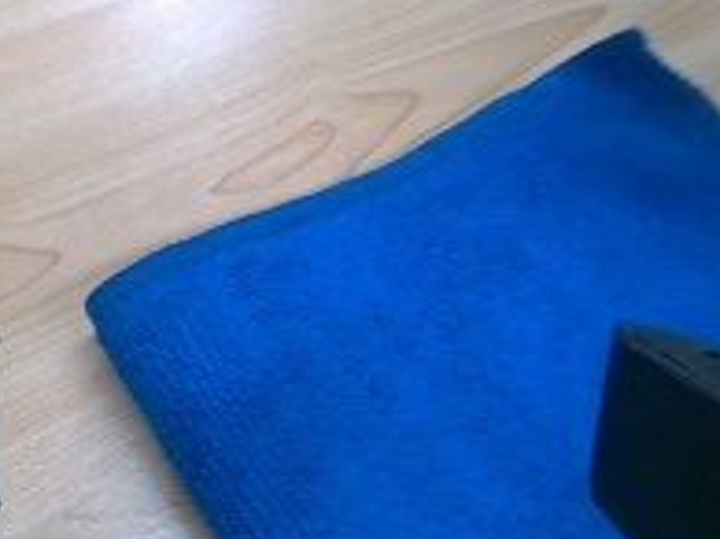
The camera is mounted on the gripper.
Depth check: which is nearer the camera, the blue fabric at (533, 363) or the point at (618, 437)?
The point at (618, 437) is the nearer one.
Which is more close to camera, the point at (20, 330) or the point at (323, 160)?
Closer: the point at (20, 330)
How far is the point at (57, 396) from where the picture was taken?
143 mm from the camera.
